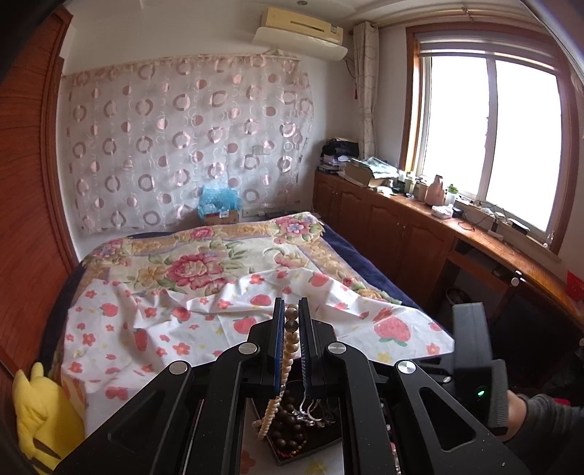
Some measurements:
Compute the depth of the point at (423, 262) in camera coordinates. (Unit: feet) Digits only.
Answer: 4
For this image, determine the depth of the point at (371, 77). (Unit: feet) Digits only.
Answer: 5
is the point at (333, 125) behind the point at (405, 275) depth-wise
Answer: yes
Let me know the depth of the point at (141, 114). (Unit: feet) Digits only.
Answer: 4
Judging by depth only, is the point at (127, 286) nearer to the viewer than the point at (431, 300)?
Answer: yes
how far is the point at (431, 300) from the point at (141, 114) in real life
(Unit: feet) Digits only.
Answer: 8
